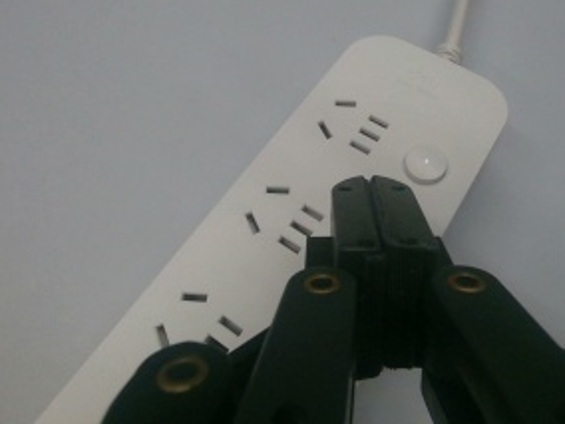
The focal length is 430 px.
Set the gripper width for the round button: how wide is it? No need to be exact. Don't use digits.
Fourteen millimetres
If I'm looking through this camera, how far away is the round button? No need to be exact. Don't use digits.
One hundred forty-four millimetres
